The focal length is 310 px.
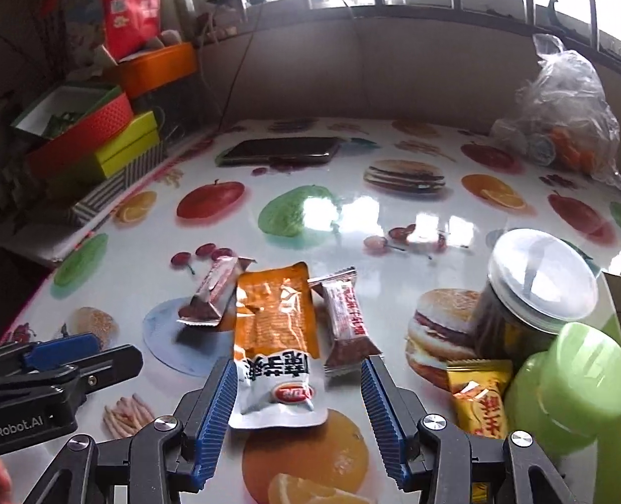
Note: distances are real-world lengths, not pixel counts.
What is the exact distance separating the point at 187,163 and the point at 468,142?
1.451 ft

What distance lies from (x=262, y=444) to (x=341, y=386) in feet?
0.18

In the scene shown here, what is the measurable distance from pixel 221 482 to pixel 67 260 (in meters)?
0.34

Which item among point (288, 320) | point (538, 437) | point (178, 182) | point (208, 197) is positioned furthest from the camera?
point (178, 182)

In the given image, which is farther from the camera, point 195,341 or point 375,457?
point 195,341

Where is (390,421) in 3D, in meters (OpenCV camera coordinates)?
(0.024, 0.047, 0.075)

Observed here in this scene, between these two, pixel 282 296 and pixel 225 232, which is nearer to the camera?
pixel 282 296

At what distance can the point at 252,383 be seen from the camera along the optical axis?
158mm

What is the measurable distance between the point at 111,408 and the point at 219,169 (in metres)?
0.34

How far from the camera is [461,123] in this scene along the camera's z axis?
471 millimetres

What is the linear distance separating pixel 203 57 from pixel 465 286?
658 millimetres

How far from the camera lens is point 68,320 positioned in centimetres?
22.2

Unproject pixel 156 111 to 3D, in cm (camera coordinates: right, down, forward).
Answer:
(-29.9, -28.8, 51.0)

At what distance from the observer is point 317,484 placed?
11.7 centimetres

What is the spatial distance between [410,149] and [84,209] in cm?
48.3

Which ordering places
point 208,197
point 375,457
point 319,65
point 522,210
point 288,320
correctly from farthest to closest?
point 319,65
point 208,197
point 522,210
point 288,320
point 375,457

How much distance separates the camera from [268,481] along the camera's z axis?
0.12m

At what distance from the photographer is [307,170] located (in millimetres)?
363

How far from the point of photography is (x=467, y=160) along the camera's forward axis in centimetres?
35.6

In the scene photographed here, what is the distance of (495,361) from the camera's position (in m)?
0.14

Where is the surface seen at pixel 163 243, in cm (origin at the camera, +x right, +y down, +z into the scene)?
(-15.0, -1.2, 28.9)

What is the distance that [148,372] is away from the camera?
0.578 ft

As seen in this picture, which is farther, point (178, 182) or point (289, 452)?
point (178, 182)
